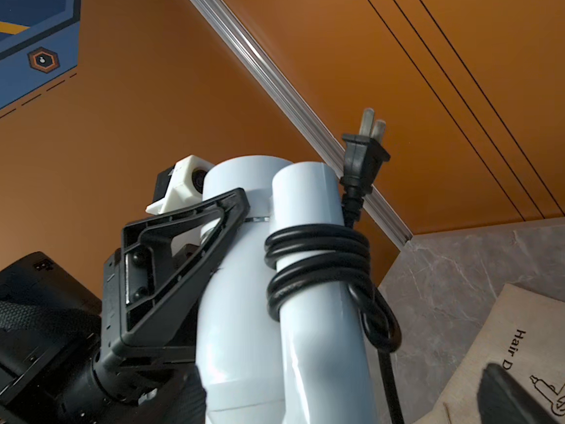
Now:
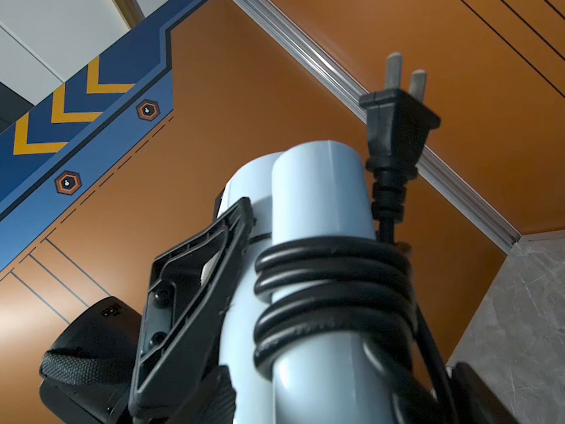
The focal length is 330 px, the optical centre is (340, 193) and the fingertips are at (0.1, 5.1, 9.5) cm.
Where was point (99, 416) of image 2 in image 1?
[13, 367]
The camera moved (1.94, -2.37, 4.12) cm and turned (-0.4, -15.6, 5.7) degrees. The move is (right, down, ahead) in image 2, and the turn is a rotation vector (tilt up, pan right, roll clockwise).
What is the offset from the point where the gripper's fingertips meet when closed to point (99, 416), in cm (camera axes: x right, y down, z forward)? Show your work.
Match in image 1: (13, 367)
Lens distortion: small, but non-square pixels can throw off triangulation
Estimated depth: about 19.5 cm
Right of the camera: about -14.2 cm
Down from the camera: about 12.3 cm
Offset = (right, down, depth) - fingertips = (-14.2, 12.3, 19.5) - (0.1, 5.1, 9.5) = (-14.3, 7.2, 10.0) cm
Would the fingertips close on that exact spot? no
